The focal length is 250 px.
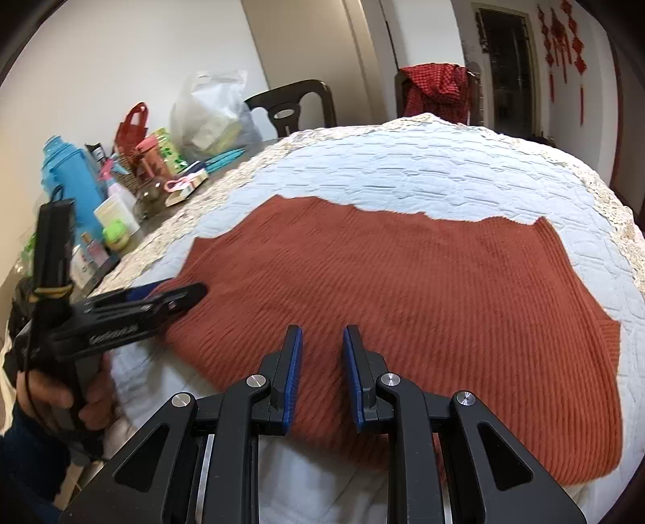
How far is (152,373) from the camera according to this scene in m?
0.16

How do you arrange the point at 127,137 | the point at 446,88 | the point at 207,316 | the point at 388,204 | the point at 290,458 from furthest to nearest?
the point at 446,88, the point at 127,137, the point at 388,204, the point at 207,316, the point at 290,458

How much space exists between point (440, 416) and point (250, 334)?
4.49 inches

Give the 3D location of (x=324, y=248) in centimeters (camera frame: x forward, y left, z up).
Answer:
(19.8, -0.4, 1.8)

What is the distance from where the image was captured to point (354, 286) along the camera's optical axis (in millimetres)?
158

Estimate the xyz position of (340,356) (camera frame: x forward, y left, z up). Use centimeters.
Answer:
(12.3, -1.0, -4.4)

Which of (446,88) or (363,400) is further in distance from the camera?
(446,88)

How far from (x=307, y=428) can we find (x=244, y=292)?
10.6 cm

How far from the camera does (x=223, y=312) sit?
0.537 ft

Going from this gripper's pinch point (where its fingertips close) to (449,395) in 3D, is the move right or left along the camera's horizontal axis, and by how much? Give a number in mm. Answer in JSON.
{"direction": "right", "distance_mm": 60}

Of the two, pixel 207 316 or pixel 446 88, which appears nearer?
pixel 207 316

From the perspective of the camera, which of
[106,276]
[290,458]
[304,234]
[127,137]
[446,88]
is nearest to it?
[290,458]

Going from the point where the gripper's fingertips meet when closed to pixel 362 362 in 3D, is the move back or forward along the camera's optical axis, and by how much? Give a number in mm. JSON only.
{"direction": "back", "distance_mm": 41}

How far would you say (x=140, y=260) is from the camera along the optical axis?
32.0 cm

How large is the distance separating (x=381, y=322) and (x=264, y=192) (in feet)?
0.93

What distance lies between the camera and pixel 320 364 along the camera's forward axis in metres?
0.12

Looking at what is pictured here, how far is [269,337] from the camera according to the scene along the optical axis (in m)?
0.14

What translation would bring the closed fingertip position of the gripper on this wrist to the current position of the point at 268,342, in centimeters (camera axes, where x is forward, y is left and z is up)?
(0.7, 3.0, -0.4)

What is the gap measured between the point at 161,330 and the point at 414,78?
3.780 ft

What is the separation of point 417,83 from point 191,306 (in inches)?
43.30

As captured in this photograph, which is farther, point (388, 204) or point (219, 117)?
point (219, 117)

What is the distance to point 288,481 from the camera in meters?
0.09

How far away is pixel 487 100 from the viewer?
6.177 ft

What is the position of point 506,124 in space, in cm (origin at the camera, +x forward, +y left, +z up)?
(229.9, -262.8, 207.2)

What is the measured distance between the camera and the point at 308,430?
3.95 inches

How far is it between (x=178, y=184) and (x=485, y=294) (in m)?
0.64

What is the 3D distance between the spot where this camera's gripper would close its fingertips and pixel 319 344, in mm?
4
